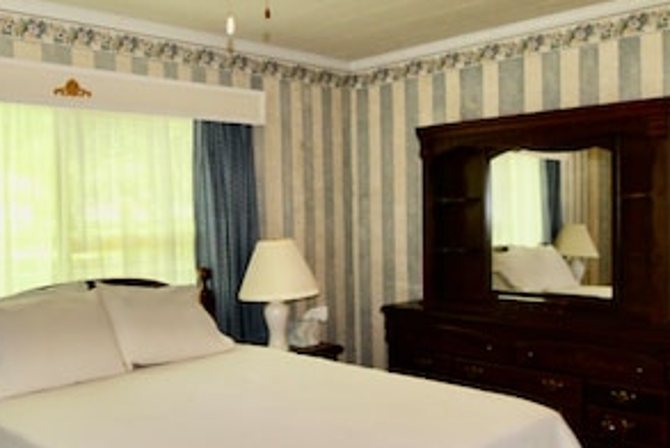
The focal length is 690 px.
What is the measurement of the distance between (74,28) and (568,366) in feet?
9.72

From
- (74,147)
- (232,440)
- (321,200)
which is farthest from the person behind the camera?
(321,200)

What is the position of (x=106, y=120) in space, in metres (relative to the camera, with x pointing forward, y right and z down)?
(3.46, -1.20, -0.54)

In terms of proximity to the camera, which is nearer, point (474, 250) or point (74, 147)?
point (74, 147)

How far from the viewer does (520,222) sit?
13.4 feet

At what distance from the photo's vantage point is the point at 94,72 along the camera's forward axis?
3293mm

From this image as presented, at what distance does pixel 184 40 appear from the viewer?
380 cm

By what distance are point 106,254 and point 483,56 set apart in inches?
97.9

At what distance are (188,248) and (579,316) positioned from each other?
2.10 meters

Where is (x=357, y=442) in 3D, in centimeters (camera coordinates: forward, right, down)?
(210, 6, 66)

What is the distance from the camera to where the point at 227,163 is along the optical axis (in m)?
4.00

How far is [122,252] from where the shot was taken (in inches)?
139

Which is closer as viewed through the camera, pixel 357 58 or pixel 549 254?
pixel 549 254

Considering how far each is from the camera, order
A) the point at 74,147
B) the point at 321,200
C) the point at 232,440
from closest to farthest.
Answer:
the point at 232,440, the point at 74,147, the point at 321,200

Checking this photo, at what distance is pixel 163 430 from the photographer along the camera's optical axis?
7.11ft

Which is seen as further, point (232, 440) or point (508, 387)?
point (508, 387)

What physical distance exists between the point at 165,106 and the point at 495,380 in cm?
228

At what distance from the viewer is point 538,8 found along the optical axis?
3824mm

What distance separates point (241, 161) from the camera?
4.08m

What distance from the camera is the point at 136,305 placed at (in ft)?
10.3

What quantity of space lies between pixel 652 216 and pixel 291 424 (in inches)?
87.7

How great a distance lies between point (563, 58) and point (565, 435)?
2282mm

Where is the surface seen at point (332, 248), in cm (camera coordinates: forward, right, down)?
(477, -4, 17)
